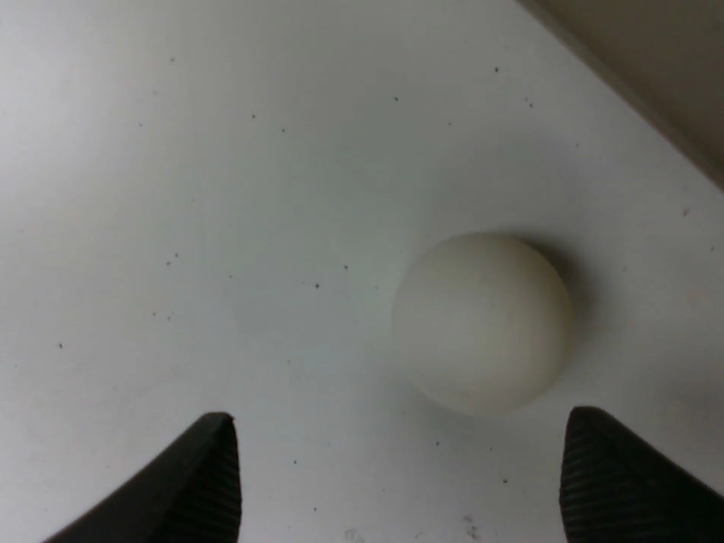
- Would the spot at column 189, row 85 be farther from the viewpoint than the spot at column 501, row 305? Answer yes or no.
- Yes.
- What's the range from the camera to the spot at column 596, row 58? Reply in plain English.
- It's 16.2cm away.
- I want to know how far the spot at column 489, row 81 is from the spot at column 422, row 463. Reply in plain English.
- About 9.8cm.
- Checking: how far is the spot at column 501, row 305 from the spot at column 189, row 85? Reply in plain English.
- approx 8.8cm
